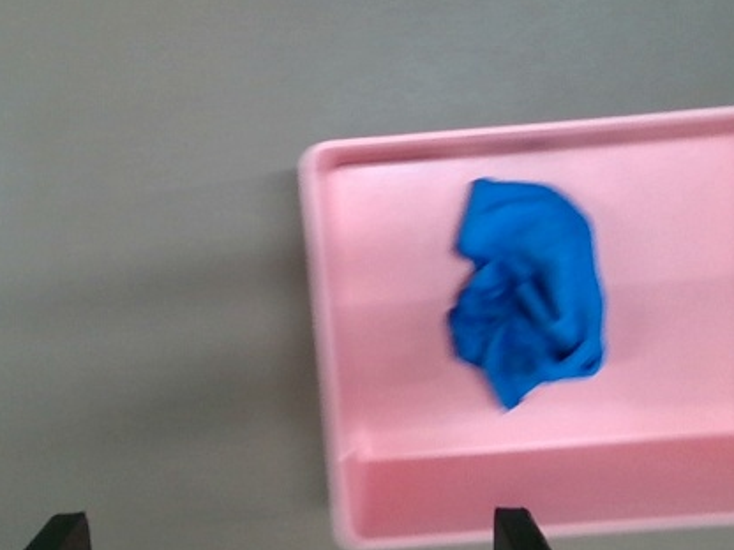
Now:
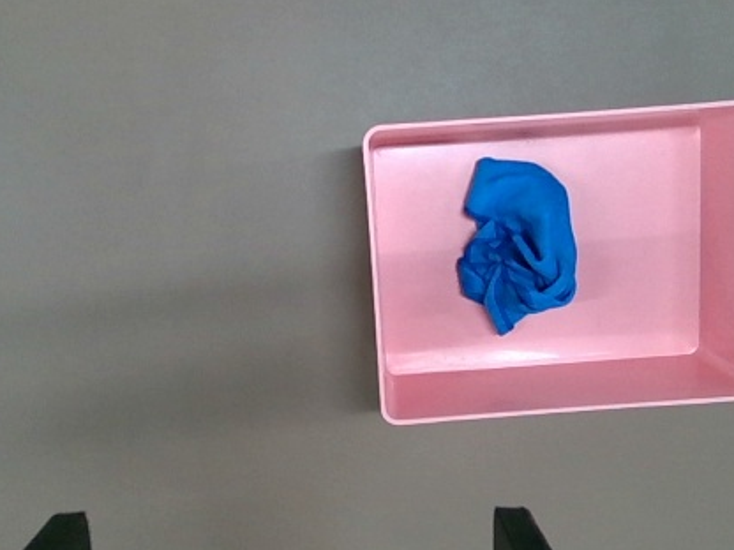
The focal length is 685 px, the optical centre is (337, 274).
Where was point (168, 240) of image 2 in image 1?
[70, 291]
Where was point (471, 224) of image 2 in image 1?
[465, 266]
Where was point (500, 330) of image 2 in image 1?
[505, 404]
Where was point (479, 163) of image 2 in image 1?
[473, 185]
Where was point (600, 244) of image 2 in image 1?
[636, 289]
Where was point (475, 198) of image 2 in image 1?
[469, 232]
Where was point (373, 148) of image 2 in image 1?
[327, 170]
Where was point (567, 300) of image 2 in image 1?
[593, 368]
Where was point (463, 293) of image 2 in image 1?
[455, 354]
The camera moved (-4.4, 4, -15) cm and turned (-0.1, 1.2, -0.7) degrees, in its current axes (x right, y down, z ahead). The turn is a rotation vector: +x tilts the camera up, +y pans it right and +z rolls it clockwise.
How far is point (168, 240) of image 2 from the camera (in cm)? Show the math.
In image 1: (70, 291)
Lens distortion: small
Without the rotation = (70, 291) rotated by (0.1, -1.2, 0.7) degrees = (53, 287)
Shift in x = 53 − 168 = -115 px
Pixels from centre = 53 − 337 = -284 px
Depth = (focal length × move right − pixels from centre × move ahead) ÷ shift = (685 × (-4.4) − (-284) × (-15)) ÷ (-115) = (-3014 − 4260) ÷ (-115) = -7274 ÷ (-115) = 63.3 cm
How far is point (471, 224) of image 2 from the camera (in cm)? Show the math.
In image 1: (465, 266)
Lens distortion: small
Without the rotation = (465, 266) rotated by (0.1, -1.2, 0.7) degrees = (450, 266)
Shift in y = 266 − 224 = 42 px
Pixels from centre = 266 − 274 = -8 px
Depth = (focal length × move down − pixels from centre × move ahead) ÷ shift = (685 × 4 − (-8) × (-15)) ÷ 42 = (2740 − 120) ÷ 42 = 2620 ÷ 42 = 62.4 cm
